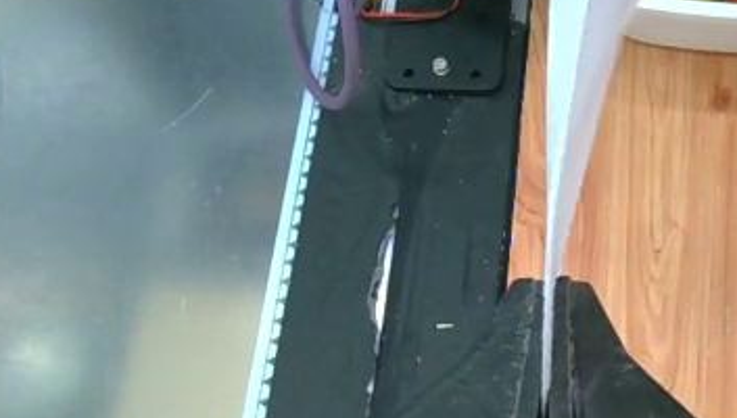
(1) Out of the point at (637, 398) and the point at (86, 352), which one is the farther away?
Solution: The point at (86, 352)
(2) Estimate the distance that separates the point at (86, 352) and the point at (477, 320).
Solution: ~22cm
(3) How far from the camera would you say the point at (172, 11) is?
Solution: ~60cm
